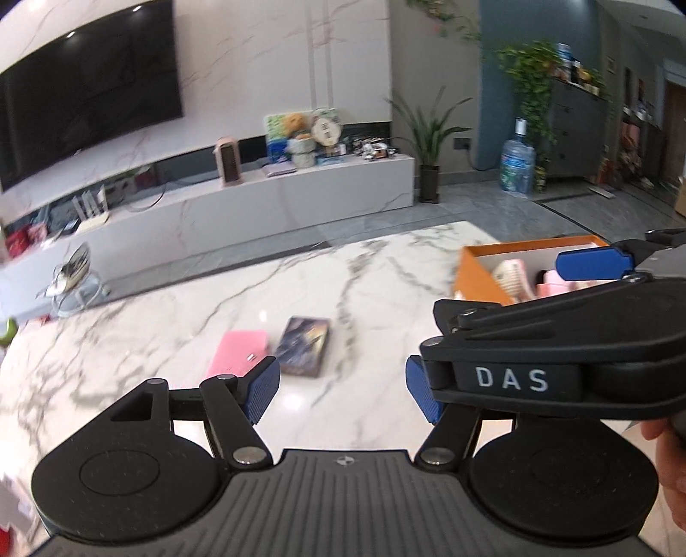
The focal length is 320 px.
Is it the case that the surface at (448, 201) lies farther from the camera than the surface at (517, 365)?
Answer:
yes
The surface at (590, 216) is it farther from camera than the surface at (368, 44)?
Answer:
yes
Distance of the surface at (213, 136) from camera < 2 metres?
Answer:
yes
Tell which is farther away: the surface at (168, 273) or the surface at (452, 99).
Answer:
surface at (452, 99)
